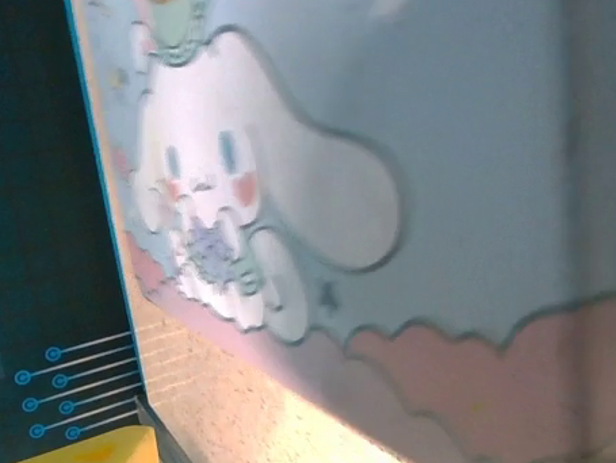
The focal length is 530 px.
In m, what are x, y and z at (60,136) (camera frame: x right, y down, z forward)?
(-0.290, -0.111, 0.608)

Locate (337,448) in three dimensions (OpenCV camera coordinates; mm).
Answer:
(14, 101, 243)

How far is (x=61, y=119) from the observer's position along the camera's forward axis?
1.991ft

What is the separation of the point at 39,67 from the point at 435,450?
2.125 feet

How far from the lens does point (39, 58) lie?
1.931 feet

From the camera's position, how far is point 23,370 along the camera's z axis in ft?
1.997

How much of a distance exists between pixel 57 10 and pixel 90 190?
20.5 cm

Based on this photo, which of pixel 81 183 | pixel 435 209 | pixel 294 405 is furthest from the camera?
pixel 81 183

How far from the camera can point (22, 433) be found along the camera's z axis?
0.613 metres

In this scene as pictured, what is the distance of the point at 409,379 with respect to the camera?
0.069 m

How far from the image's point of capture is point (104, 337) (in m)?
0.657

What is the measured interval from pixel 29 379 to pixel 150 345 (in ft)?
0.656

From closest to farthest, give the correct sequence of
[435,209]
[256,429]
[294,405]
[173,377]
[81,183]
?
[435,209] < [294,405] < [256,429] < [173,377] < [81,183]

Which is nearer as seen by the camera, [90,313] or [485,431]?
[485,431]

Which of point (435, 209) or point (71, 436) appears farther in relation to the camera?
point (71, 436)

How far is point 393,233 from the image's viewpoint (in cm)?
6.8

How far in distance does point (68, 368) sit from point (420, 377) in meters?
0.665

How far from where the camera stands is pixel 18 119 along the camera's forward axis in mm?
582

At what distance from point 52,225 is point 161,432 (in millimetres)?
274

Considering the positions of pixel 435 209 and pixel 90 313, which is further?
pixel 90 313

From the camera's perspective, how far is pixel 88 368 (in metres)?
0.649

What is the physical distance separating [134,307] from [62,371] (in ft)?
0.511

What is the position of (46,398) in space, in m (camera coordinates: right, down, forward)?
(-0.322, 0.206, 0.624)
